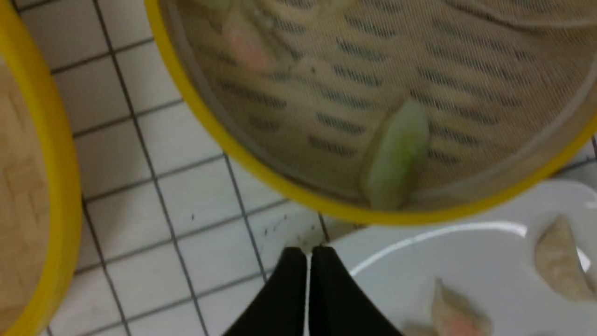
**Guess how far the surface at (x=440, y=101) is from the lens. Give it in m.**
Around 0.257 m.

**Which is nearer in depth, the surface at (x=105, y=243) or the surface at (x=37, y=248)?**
The surface at (x=37, y=248) is in front.

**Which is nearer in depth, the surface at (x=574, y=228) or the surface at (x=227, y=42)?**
the surface at (x=227, y=42)

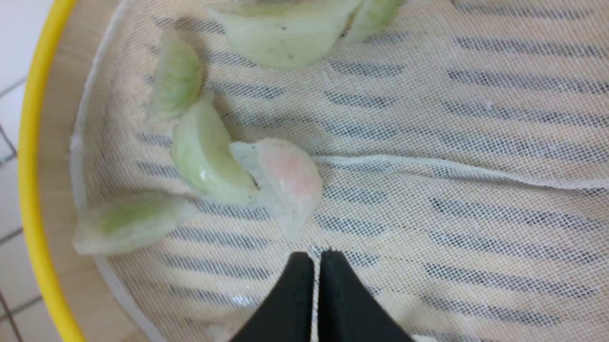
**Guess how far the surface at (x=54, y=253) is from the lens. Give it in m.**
Around 0.165 m.

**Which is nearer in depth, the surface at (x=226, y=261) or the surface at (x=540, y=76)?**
The surface at (x=540, y=76) is in front.

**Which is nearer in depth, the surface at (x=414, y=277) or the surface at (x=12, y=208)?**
the surface at (x=414, y=277)

